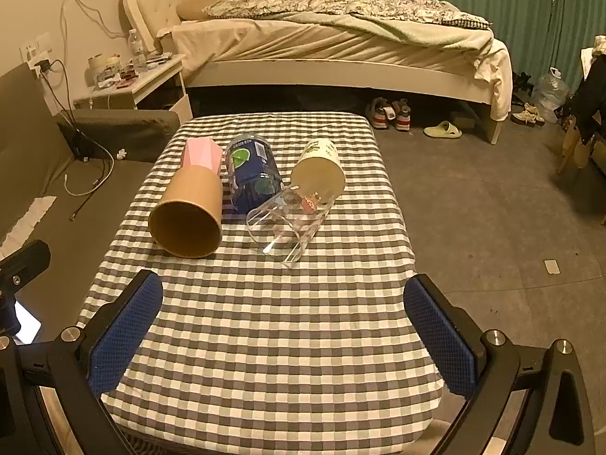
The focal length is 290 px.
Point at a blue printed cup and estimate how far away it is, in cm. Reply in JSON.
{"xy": [252, 171], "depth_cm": 35.6}
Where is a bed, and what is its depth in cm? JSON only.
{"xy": [332, 29], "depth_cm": 123.2}
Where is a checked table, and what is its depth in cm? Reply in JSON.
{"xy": [266, 345], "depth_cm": 25.1}
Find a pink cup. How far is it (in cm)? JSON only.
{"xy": [203, 154], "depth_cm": 40.5}
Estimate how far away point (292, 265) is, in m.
0.32
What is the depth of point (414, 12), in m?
1.16
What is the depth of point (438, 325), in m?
0.08
